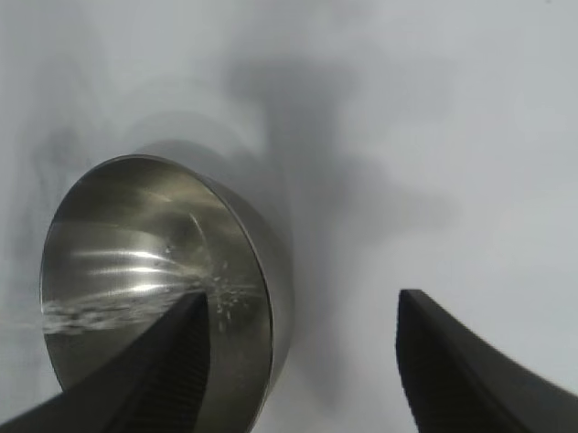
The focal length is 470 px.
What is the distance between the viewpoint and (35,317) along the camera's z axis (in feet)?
1.534

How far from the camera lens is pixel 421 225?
1.028 feet

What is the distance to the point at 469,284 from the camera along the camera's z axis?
300 millimetres

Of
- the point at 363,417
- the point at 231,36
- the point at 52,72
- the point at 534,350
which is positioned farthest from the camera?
the point at 52,72

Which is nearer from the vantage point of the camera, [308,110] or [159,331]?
[159,331]

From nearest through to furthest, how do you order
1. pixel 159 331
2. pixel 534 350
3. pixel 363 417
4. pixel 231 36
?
pixel 159 331, pixel 534 350, pixel 363 417, pixel 231 36

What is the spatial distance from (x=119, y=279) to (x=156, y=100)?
15.7 cm

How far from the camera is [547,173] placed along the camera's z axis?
28.3 cm

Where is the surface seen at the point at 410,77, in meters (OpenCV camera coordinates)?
(0.083, -0.095, 0.318)

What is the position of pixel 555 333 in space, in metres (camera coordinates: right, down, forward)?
(0.157, 0.069, 0.280)

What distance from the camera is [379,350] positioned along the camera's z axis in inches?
12.75

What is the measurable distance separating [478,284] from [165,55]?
312 mm

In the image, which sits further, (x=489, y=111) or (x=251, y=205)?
(x=251, y=205)

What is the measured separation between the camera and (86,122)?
1.460 feet

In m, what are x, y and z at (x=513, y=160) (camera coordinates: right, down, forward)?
(0.139, -0.035, 0.291)

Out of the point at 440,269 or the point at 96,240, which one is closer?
the point at 440,269

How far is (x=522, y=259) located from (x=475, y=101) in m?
0.104

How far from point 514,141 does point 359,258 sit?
0.125 m

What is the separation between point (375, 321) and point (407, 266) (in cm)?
4.4

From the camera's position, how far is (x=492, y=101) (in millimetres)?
296

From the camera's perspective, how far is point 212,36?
0.388 m

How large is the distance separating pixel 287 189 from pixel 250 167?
3.8cm

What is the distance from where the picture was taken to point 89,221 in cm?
35.3
